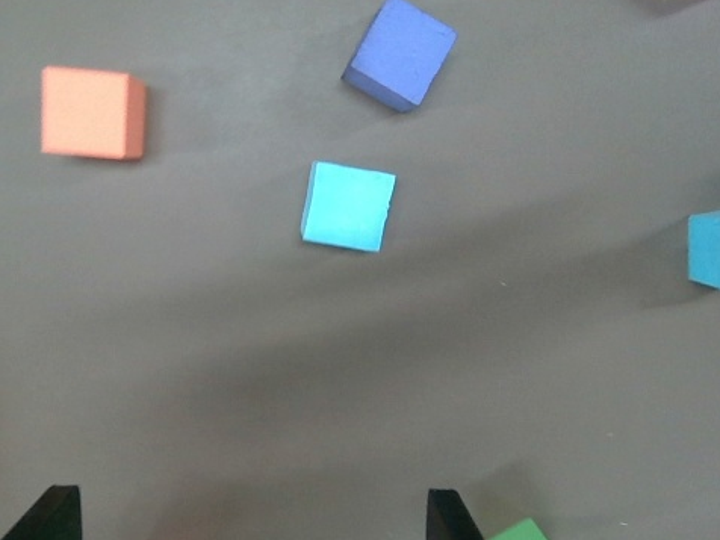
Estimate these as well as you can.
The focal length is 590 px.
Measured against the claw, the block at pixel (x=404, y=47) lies right.
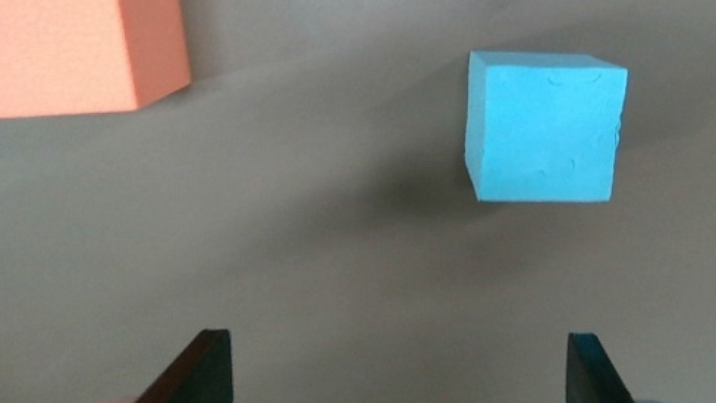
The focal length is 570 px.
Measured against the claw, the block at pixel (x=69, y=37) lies left.
